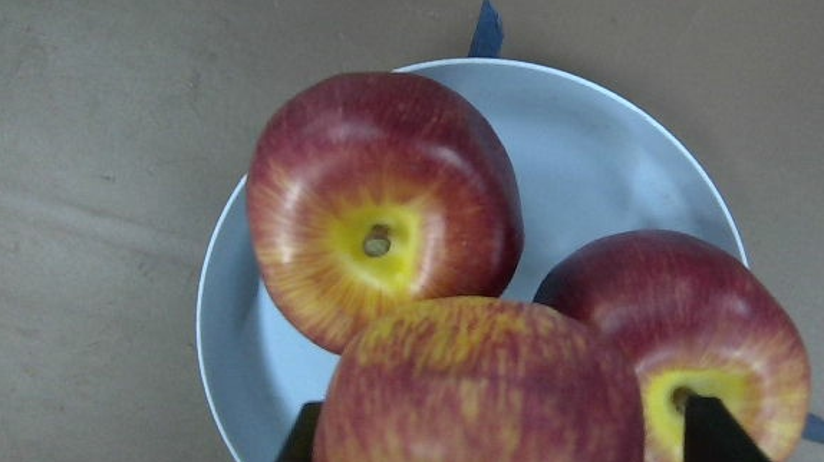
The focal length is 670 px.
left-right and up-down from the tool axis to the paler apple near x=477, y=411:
left by 8 mm / up by 22 mm
